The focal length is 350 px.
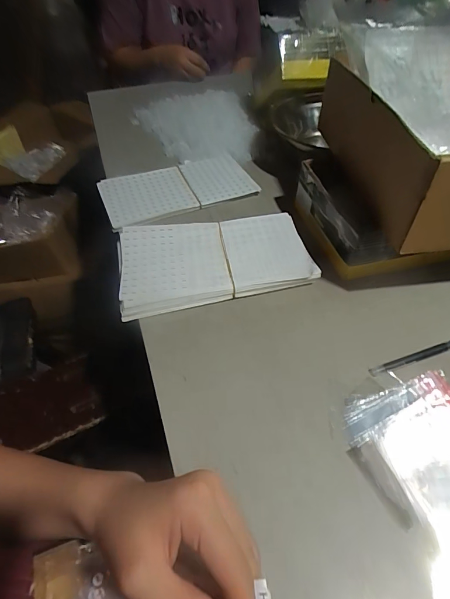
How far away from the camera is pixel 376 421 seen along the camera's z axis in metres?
0.31

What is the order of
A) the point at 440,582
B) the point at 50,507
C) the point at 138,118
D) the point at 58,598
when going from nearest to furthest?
the point at 440,582 < the point at 50,507 < the point at 58,598 < the point at 138,118

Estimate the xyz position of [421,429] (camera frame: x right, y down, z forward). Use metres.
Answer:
(0.169, 0.113, 0.302)

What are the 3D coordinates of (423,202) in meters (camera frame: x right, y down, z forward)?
(0.178, -0.086, 0.313)

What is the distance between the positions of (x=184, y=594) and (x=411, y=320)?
1.097ft

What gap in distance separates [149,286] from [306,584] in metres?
0.32

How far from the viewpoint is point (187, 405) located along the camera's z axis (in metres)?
0.34

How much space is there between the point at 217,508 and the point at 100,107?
3.411 feet

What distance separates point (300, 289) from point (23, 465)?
1.131 ft

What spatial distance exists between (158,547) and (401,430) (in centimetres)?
21.8

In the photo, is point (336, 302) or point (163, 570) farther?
point (336, 302)

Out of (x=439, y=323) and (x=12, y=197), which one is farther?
(x=12, y=197)

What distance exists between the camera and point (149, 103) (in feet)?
3.06

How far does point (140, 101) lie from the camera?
92.7cm

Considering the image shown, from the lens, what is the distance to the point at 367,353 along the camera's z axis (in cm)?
36.5

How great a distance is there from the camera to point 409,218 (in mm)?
333

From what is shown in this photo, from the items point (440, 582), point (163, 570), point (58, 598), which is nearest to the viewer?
point (163, 570)

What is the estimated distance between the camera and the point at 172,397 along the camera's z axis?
345 millimetres

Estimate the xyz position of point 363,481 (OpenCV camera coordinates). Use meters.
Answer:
(0.115, 0.151, 0.291)

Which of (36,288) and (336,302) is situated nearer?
(336,302)

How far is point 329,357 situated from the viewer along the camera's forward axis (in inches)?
14.40

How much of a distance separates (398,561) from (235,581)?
135 mm

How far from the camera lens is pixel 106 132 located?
0.94 m
